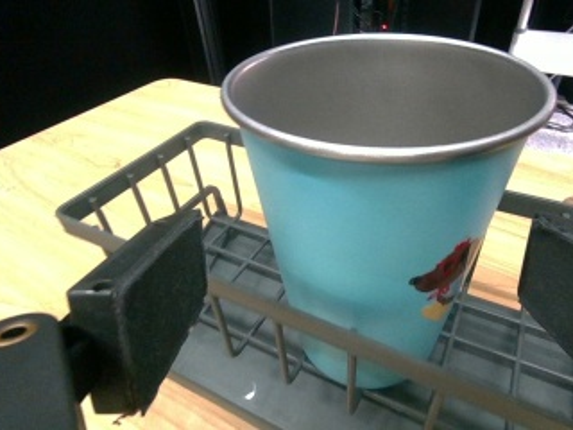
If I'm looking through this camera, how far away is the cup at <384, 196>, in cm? roughly 8.1 cm
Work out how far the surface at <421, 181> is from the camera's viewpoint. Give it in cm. roughly 7.7 cm
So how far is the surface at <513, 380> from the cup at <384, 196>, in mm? roughly 129 mm
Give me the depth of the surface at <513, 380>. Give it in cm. roughly 15.5 cm
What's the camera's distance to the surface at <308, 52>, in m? roughly 0.136 m
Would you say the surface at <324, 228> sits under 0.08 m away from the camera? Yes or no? no
